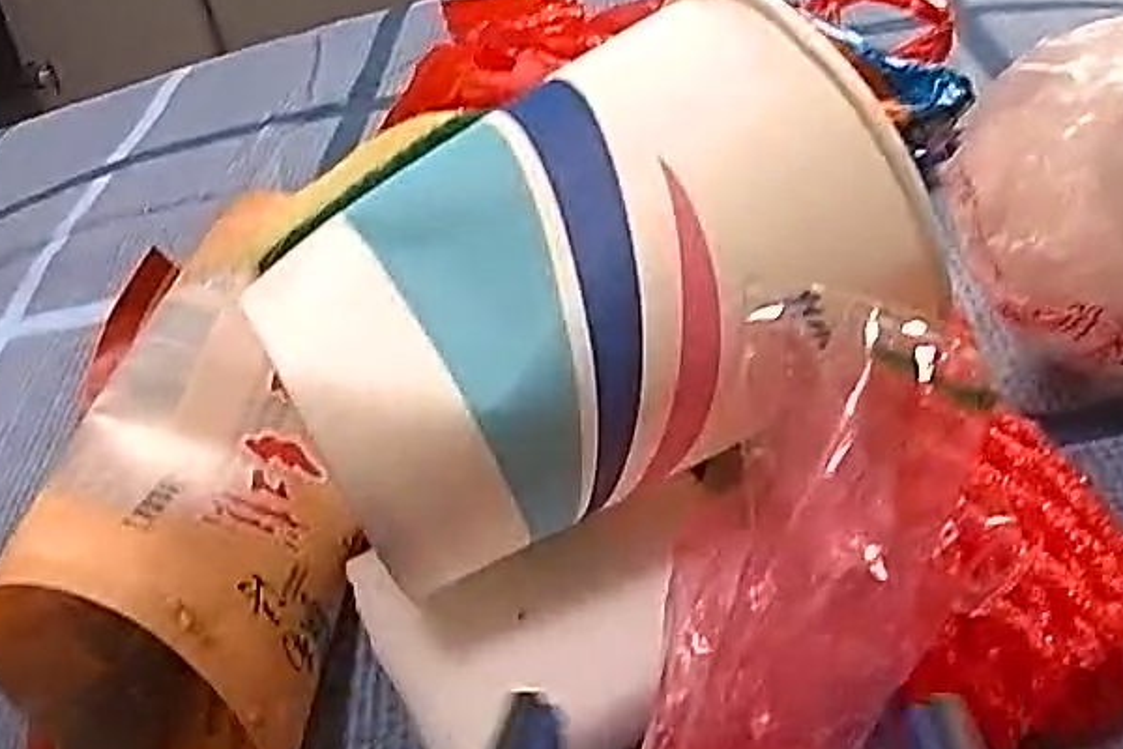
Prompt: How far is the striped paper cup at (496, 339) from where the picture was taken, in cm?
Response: ~14.1 cm

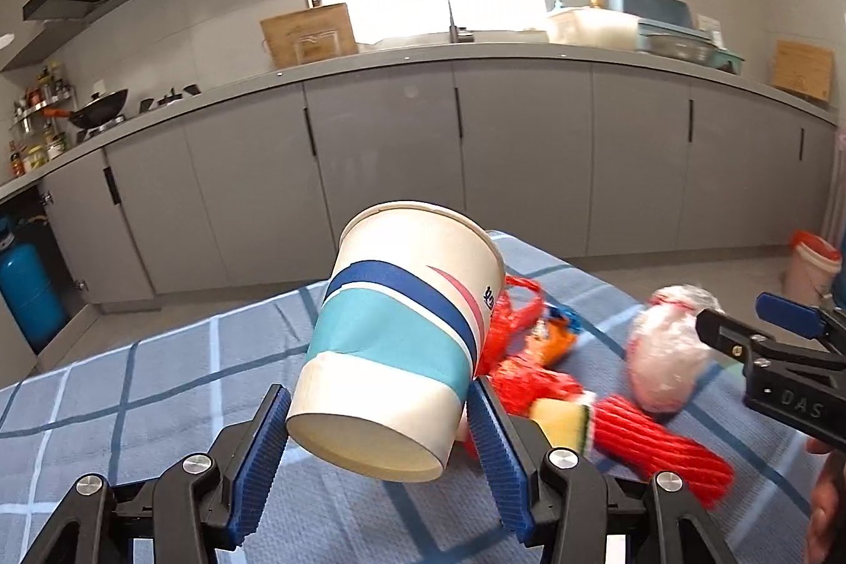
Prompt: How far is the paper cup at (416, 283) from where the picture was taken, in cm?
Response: ~12.1 cm

